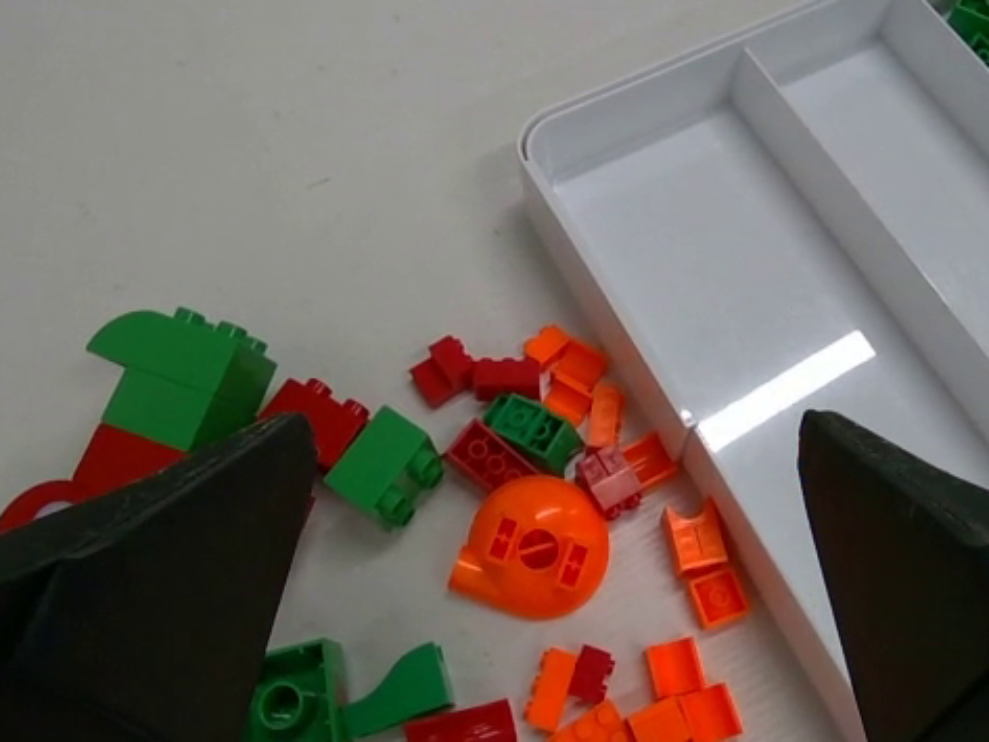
If the robot grabbed the small green square brick at (168, 412) when it meant to grab the green lego at (387, 469), did it err to the left or right?
Answer: left
Would denying that the small green square brick at (168, 412) is to the right of the green lego at (387, 469) be a mistake?
Answer: no
